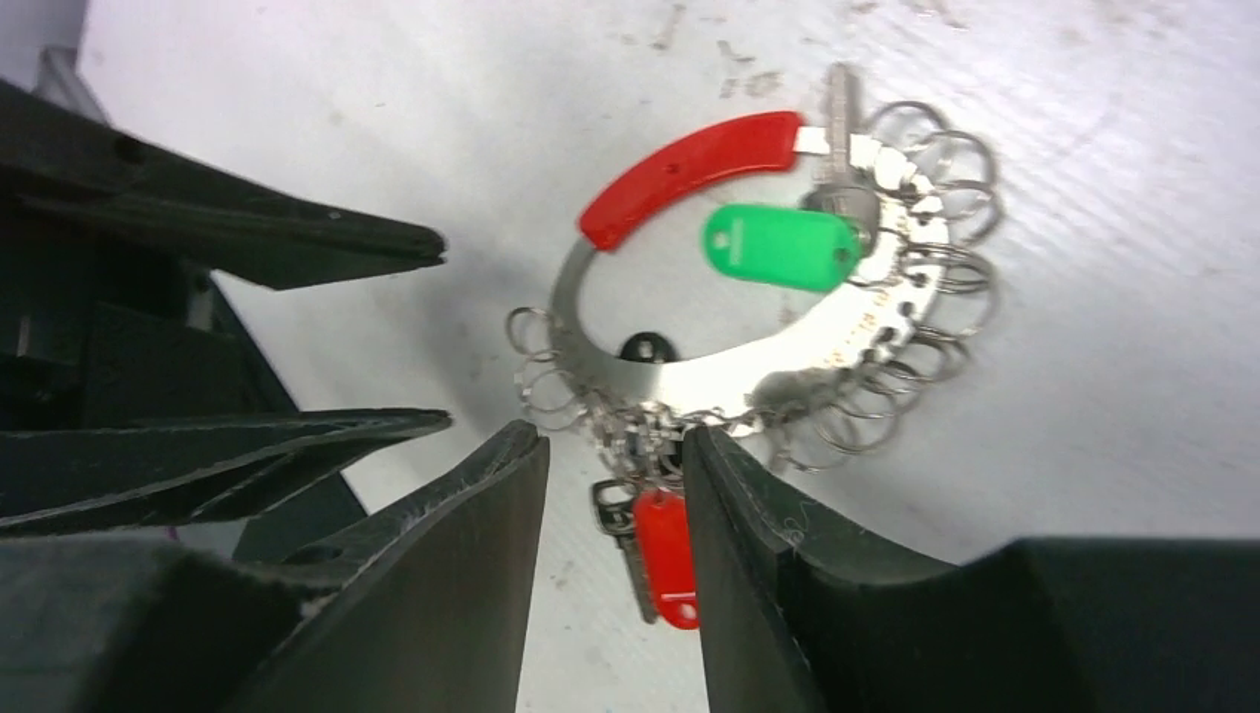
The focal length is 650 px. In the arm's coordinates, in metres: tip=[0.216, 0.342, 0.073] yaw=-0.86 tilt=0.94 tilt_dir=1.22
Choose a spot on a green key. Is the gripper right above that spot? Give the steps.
Green key: at (776, 245)
Spot straight below the gripper: (732, 396)
Offset right in the image ≈ 0.016 m
Offset up in the image ≈ 0.047 m
Image right, in the arm's axes = (cos(yaw), sin(yaw)) = (cos(-0.86), sin(-0.86)) = (0.652, -0.758)
Image up, in the arm's axes = (-sin(yaw), cos(yaw)) = (0.758, 0.652)
Move = offset right × image right + offset up × image up = 0.016 × (0.652, -0.758) + 0.047 × (0.758, 0.652) = (0.046, 0.019) m
New position = tip + move = (0.216, 0.342) + (0.046, 0.019) = (0.262, 0.361) m
Length of the move = √(0.046² + 0.019²) = 0.050 m
Lined up (within 0.02 m)? 0.050 ≥ 0.02, so no
